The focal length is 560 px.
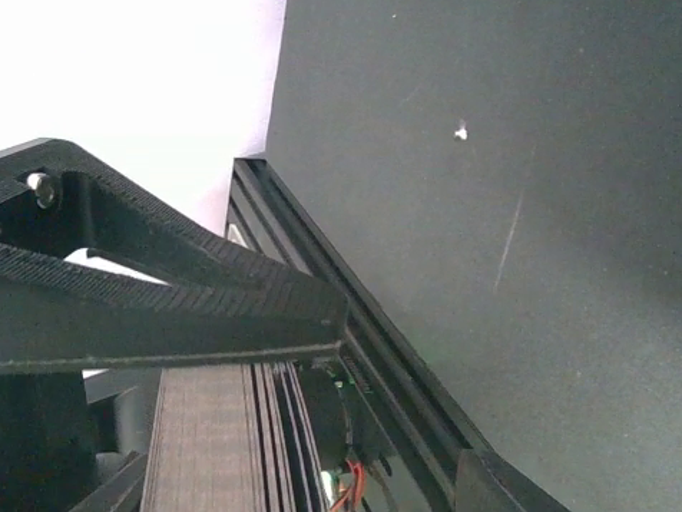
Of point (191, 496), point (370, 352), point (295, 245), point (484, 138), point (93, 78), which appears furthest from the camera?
point (93, 78)

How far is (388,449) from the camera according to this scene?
297mm

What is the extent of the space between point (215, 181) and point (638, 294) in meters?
0.455

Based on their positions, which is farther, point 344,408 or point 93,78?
point 93,78

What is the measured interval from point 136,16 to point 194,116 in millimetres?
98

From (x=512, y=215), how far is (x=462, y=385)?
0.271 feet

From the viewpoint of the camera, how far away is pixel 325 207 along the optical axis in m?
0.389

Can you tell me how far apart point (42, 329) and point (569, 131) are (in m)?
0.186

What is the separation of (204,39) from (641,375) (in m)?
0.441

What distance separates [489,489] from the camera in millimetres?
77

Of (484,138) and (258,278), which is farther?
(484,138)

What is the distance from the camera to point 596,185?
0.643 ft

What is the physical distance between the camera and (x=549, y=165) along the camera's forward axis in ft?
0.703

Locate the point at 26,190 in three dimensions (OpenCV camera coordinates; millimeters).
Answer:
(-59, -12, 102)

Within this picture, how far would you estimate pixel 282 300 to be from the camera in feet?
0.309

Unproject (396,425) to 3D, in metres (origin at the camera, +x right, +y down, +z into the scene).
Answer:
(0.029, 0.091, 0.299)

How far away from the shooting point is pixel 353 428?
0.328 m

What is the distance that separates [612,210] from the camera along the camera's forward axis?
0.627 feet

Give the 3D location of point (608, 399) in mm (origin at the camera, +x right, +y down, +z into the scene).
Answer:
(90, 49, 193)

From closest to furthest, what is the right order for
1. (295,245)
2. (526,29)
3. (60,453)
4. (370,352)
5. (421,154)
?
(60,453), (526,29), (421,154), (370,352), (295,245)

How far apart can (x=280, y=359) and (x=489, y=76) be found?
7.50 inches

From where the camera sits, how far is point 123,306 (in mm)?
82

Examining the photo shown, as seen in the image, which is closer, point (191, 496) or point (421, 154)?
point (191, 496)
